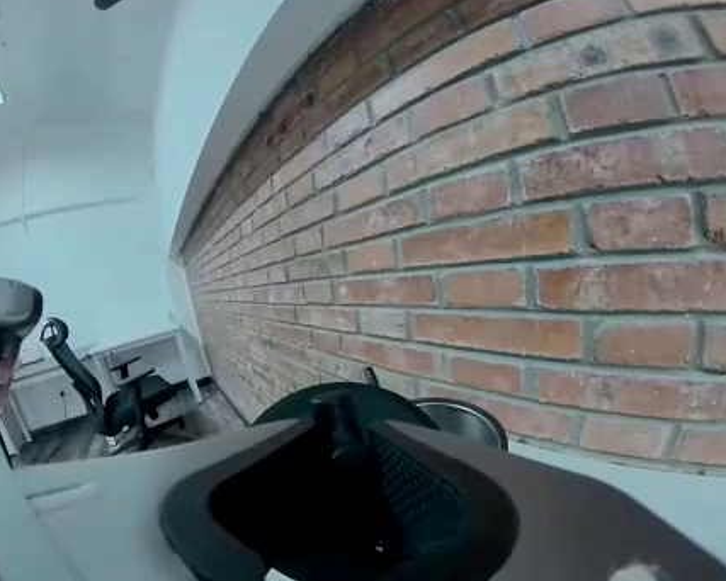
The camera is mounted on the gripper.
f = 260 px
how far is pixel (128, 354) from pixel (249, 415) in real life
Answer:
~137.4 cm
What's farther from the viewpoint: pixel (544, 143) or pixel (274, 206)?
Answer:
Pixel (274, 206)
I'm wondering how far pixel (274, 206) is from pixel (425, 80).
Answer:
~46.6 cm
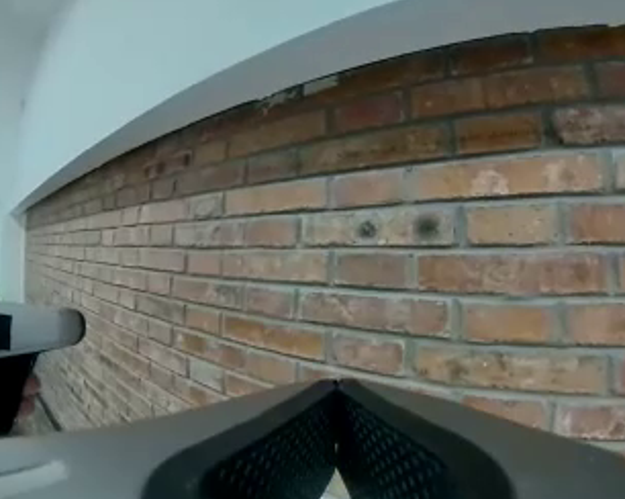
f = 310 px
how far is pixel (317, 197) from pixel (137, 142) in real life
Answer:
~52.2 cm
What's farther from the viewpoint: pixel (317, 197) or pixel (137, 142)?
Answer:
Pixel (137, 142)
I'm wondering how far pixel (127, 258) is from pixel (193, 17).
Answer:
~64.0 cm
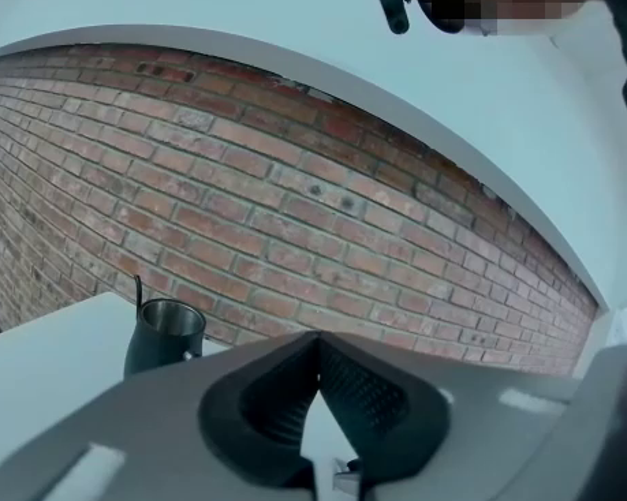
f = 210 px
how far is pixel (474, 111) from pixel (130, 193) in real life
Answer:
~88.5 cm
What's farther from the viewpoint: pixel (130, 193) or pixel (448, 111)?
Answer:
Pixel (130, 193)
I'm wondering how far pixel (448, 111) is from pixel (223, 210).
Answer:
~56.5 cm
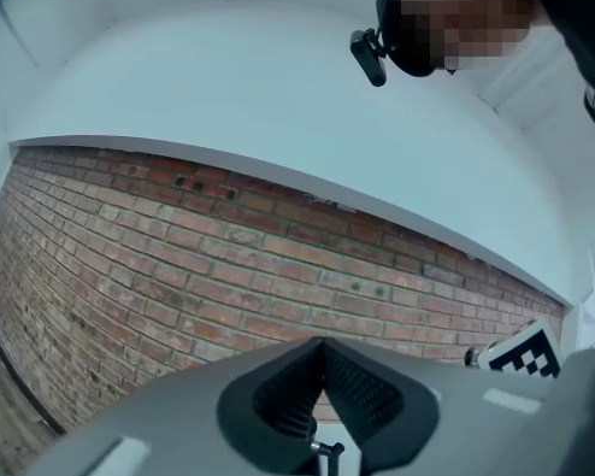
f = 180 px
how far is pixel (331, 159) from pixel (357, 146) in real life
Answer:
~9.9 cm
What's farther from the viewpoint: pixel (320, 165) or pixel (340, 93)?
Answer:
Pixel (340, 93)
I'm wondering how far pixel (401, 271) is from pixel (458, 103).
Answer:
~105.9 cm
